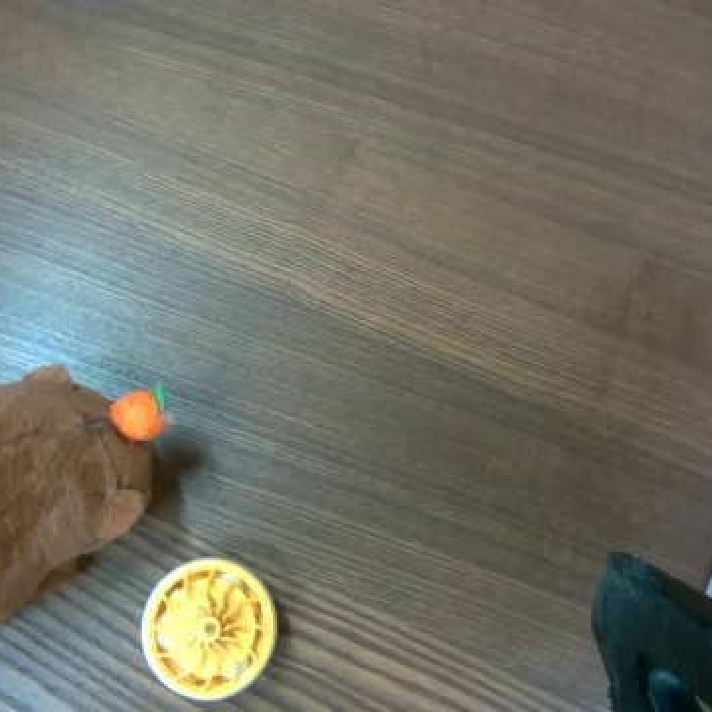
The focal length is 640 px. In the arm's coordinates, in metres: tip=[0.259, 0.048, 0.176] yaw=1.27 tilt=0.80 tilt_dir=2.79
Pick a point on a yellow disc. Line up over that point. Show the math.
Yellow disc: pixel (208, 623)
Going straight down, the gripper lands at: (262, 585)
Offset right in the picture ≈ -0.020 m
Offset up in the picture ≈ -0.014 m
Picture right, in the arm's axes = (cos(yaw), sin(yaw)) = (cos(1.27), sin(1.27)) = (0.296, 0.955)
Picture up, in the arm's axes = (-sin(yaw), cos(yaw)) = (-0.955, 0.296)
Move = offset right × picture right + offset up × picture up = -0.020 × (0.296, 0.955) + (-0.014) × (-0.955, 0.296) = (0.007, -0.023) m
New position = tip + move = (0.259, 0.048) + (0.007, -0.023) = (0.266, 0.025) m
Distance to move = √(0.007² + (-0.023)²) = 0.024 m
Already lined up (within 0.02 m)? 0.024 ≥ 0.02, so no
